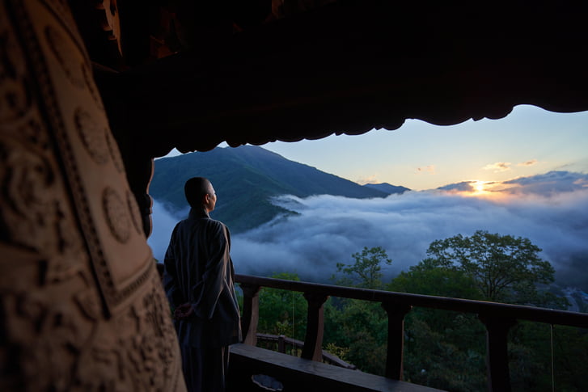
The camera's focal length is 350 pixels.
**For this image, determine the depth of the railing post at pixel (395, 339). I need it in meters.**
1.97

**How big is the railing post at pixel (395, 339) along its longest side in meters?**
0.43

